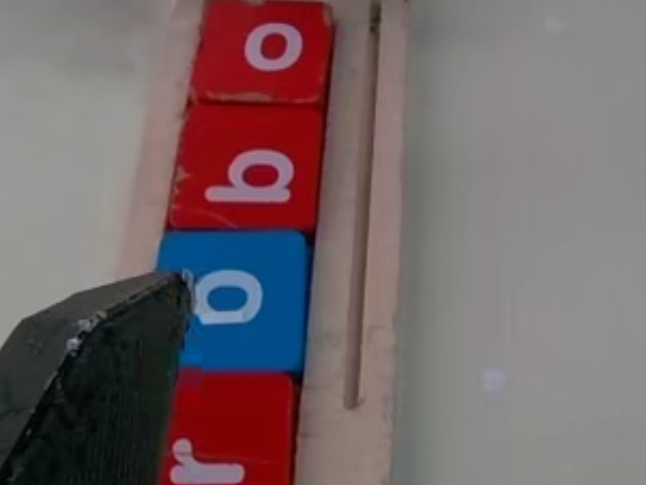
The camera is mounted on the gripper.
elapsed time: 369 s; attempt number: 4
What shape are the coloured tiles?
They are roughly square with slightly rounded corners.
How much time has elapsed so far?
369 seconds
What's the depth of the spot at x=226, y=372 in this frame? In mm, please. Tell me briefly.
About 169 millimeters.
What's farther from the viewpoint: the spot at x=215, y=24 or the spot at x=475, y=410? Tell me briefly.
The spot at x=215, y=24 is the farther one.
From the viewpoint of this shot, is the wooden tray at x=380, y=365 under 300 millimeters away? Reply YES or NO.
YES.
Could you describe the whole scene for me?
A row of letter tiles, red ones and a blue one, sits in a pale wooden holder with a long groove beside them. The holder rests on a plain, light greyish surface. A dark, angular gripper finger reaches in from the lower left and overlaps the blue tile.
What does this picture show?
It shows a dark gripper finger next to red and blue lettered tiles lined up in a wooden holder.
